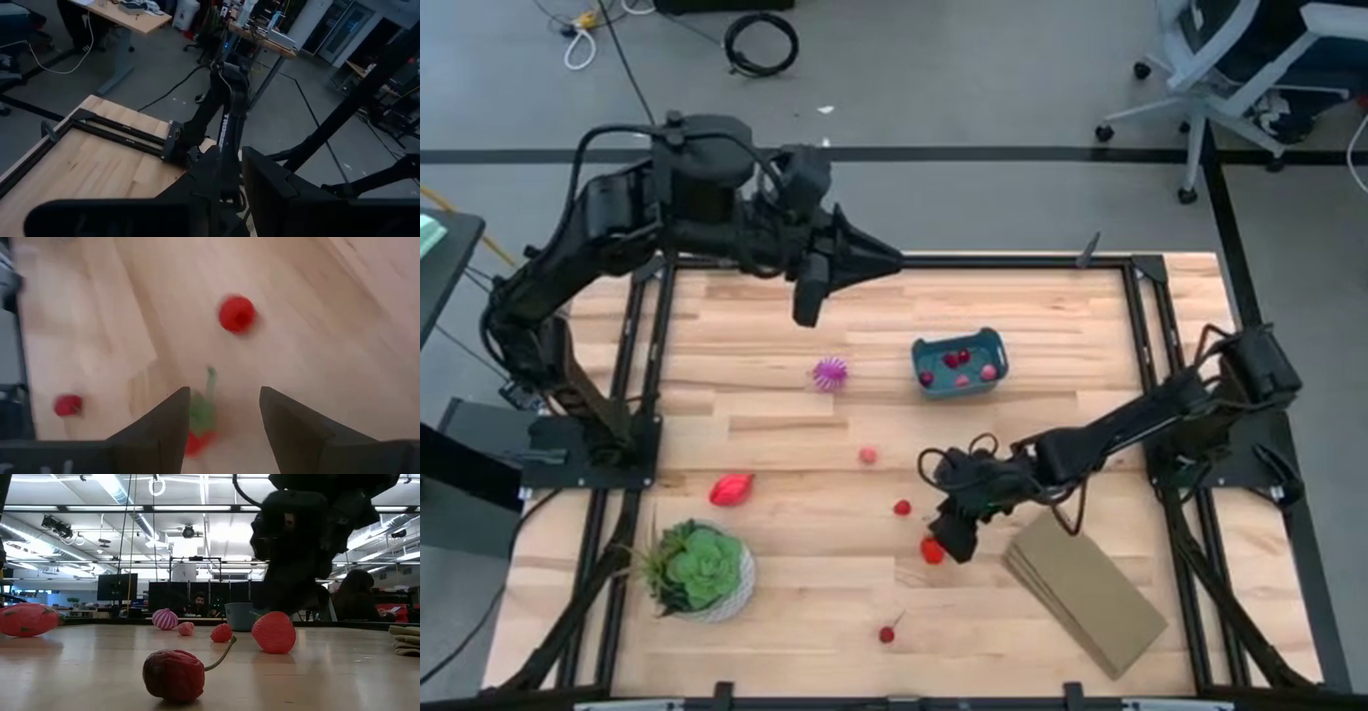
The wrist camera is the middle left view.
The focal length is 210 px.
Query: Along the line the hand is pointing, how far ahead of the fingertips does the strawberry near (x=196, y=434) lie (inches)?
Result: The strawberry near (x=196, y=434) is 1.0 inches ahead.
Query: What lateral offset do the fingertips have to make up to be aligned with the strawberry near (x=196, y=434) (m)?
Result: Roughly 0.019 meters left.
